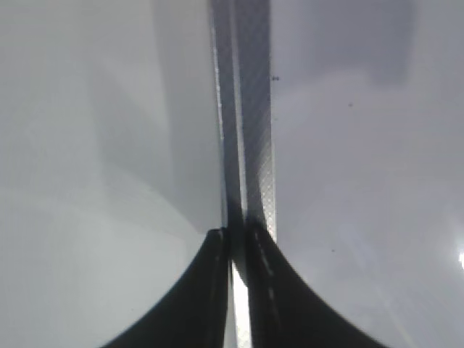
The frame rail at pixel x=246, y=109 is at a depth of 13 centimetres.
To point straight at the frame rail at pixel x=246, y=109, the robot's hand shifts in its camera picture up.
